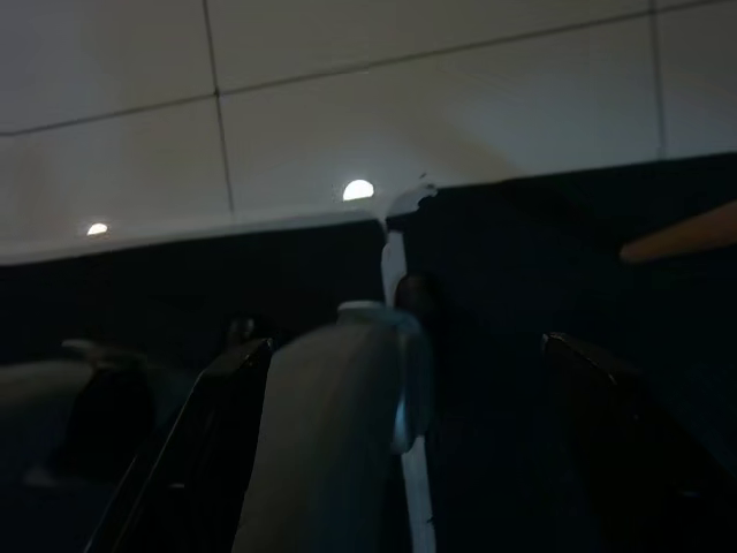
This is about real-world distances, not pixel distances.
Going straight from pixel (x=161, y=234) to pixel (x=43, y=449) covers 449mm.
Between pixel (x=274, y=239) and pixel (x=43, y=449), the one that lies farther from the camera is pixel (x=274, y=239).
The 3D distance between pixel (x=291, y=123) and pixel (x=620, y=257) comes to 474mm.
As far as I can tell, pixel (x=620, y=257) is 590mm from the camera.
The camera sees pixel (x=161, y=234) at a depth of 703mm.
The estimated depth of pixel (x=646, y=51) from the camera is 589mm.
